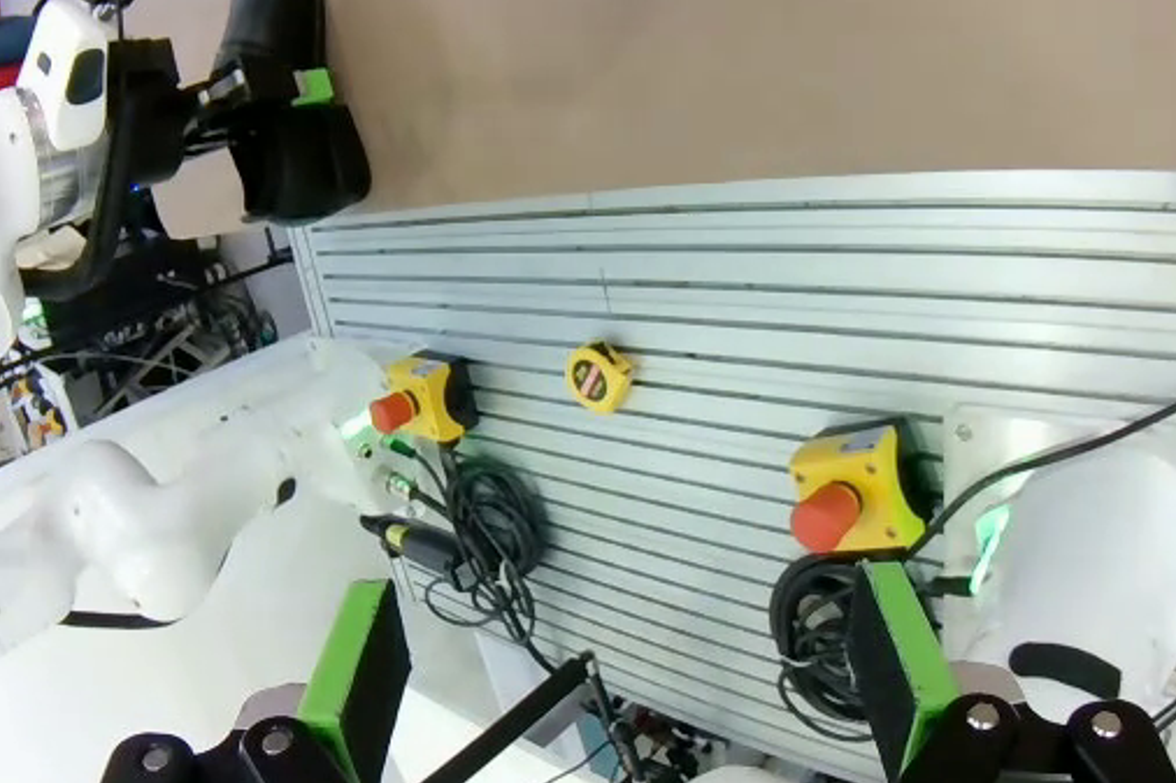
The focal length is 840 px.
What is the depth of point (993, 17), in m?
0.32
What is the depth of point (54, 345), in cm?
224.4
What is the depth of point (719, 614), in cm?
77.7
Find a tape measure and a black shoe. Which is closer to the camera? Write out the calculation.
Tape measure: at (600, 377), depth ≈ 72.8 cm
Black shoe: at (275, 24), depth ≈ 56.3 cm
Comparison: 56.3 < 72.8
Closer to the camera: black shoe
